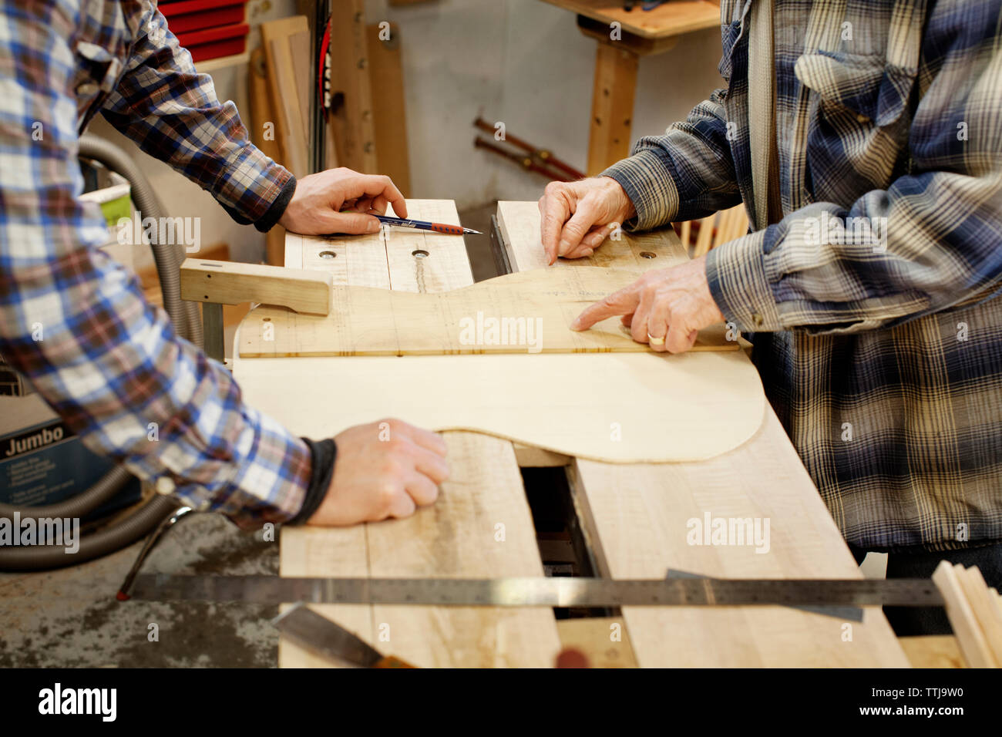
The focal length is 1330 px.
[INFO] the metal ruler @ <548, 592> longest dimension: 62cm
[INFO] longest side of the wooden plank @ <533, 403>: 46cm
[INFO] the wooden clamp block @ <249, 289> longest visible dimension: 14cm
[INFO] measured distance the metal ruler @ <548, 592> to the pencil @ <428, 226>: 57cm
